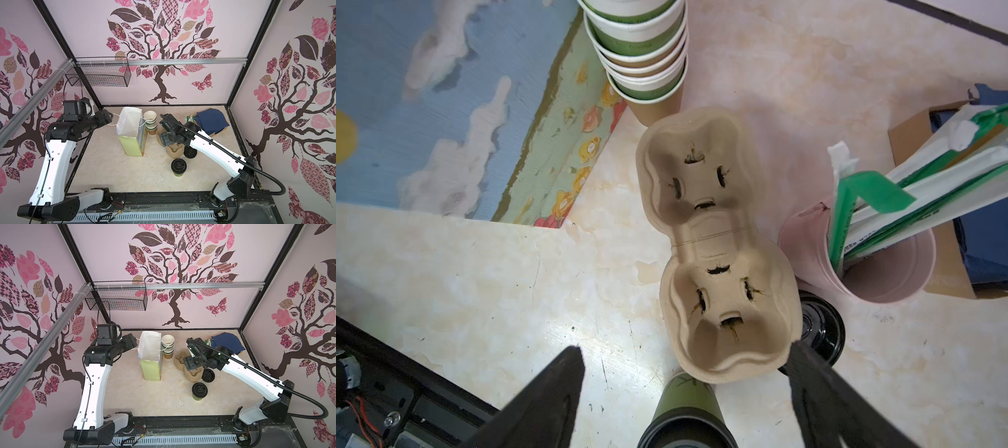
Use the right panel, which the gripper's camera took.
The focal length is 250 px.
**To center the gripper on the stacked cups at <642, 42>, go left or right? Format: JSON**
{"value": "left"}

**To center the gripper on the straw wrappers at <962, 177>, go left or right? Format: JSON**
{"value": "right"}

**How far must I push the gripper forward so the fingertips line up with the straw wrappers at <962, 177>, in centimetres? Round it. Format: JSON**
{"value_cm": 10}

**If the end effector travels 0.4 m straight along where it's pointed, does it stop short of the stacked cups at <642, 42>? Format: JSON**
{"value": false}

